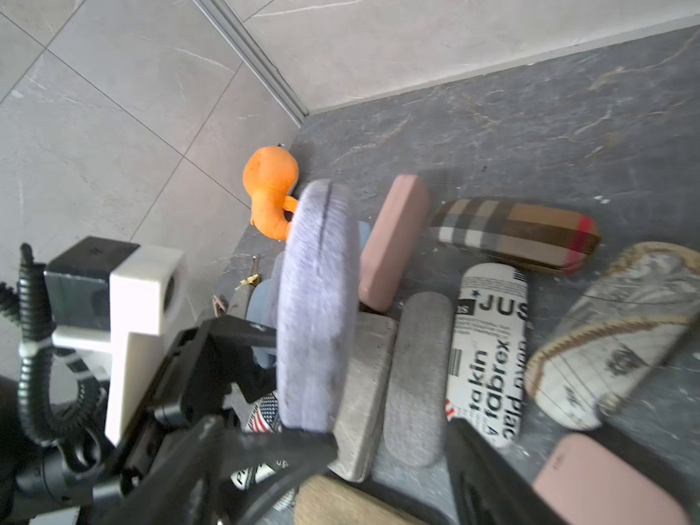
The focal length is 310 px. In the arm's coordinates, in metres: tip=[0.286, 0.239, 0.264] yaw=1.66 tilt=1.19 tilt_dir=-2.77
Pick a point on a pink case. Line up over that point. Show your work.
Pink case: pixel (402, 217)
Where the gripper would land: (509, 476)
Error right in the image ≈ -0.035 m
Error up in the image ≈ 0.243 m
Image right, in the arm's axes = (cos(yaw), sin(yaw)) = (cos(1.66), sin(1.66)) = (-0.089, 0.996)
Image up, in the arm's axes = (-sin(yaw), cos(yaw)) = (-0.996, -0.089)
Move = error right × image right + error up × image up = -0.035 × (-0.089, 0.996) + 0.243 × (-0.996, -0.089) = (-0.239, -0.056) m
New position = tip + move = (0.286, 0.239) + (-0.239, -0.056) = (0.047, 0.183) m
Distance to move = √((-0.239)² + (-0.056)²) = 0.245 m
Lined up before the move (within 0.02 m)? 0.245 ≥ 0.02, so no
